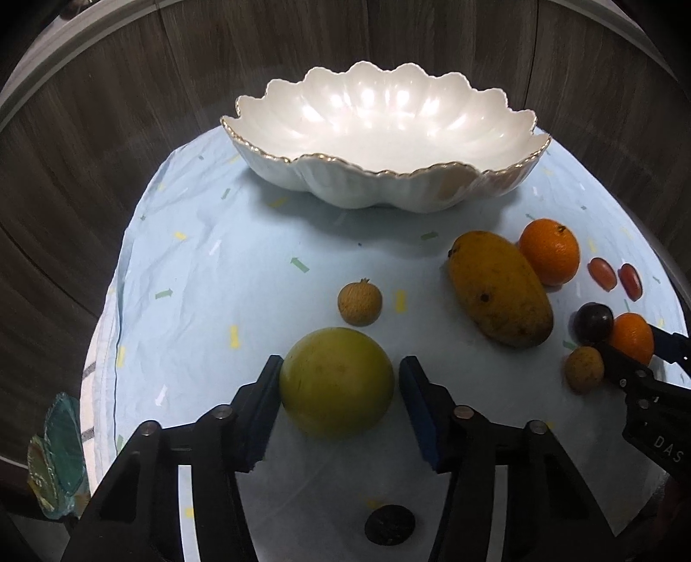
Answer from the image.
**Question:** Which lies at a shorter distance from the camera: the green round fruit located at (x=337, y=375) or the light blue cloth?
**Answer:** green round fruit

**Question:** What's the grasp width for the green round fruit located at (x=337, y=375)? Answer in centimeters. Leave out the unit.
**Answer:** 4.4

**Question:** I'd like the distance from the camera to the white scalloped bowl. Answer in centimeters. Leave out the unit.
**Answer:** 24.3

